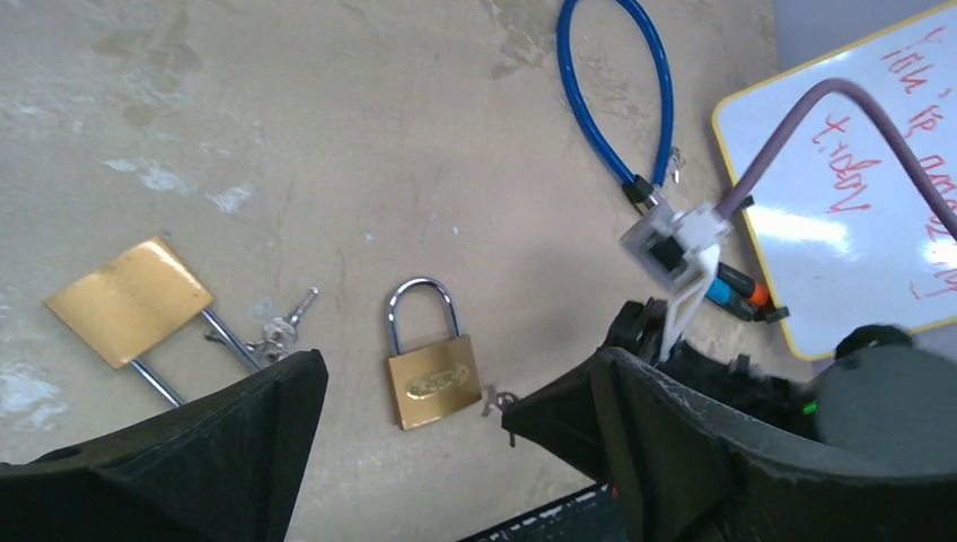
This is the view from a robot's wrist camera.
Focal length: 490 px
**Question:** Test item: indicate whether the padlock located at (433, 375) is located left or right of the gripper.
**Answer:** Left

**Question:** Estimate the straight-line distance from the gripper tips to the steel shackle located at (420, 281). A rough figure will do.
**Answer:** About 21 centimetres

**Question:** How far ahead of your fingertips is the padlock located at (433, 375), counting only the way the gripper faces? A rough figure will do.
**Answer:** About 10 centimetres

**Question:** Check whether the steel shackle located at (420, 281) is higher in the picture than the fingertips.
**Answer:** Yes

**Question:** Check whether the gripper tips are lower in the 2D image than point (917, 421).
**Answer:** No

